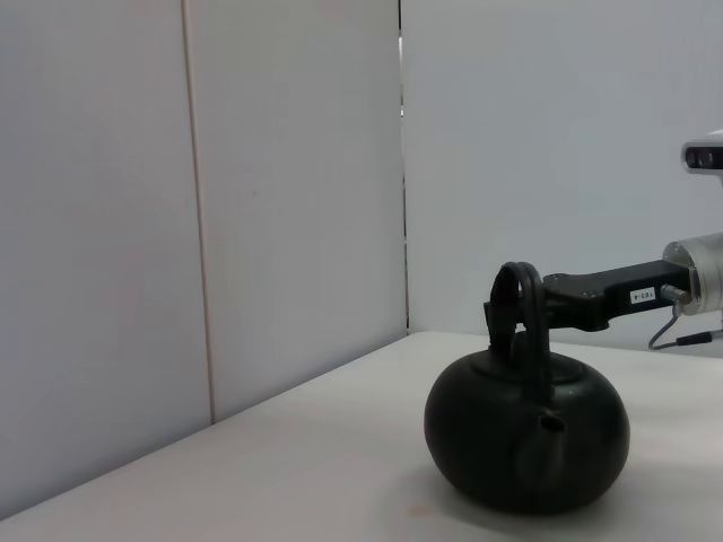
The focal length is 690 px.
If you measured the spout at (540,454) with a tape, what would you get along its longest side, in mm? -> 46 mm
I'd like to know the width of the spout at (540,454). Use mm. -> 28 mm
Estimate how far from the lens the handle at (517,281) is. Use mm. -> 444 mm
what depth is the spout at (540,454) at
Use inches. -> 16.4 in
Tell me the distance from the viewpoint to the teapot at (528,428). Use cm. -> 41.5 cm
